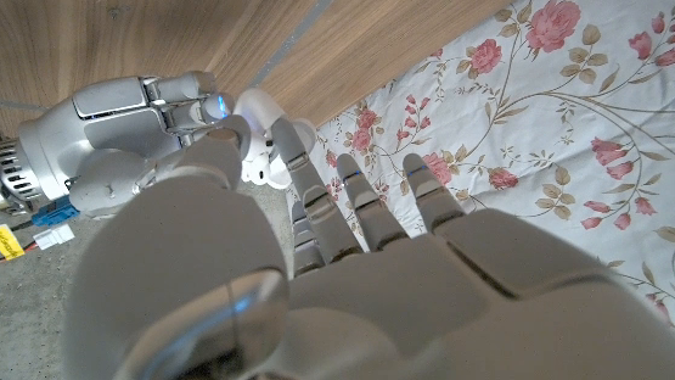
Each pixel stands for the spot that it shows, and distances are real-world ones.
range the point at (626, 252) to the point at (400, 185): 33.8 cm
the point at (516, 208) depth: 47.4 cm
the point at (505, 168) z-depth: 48.4 cm
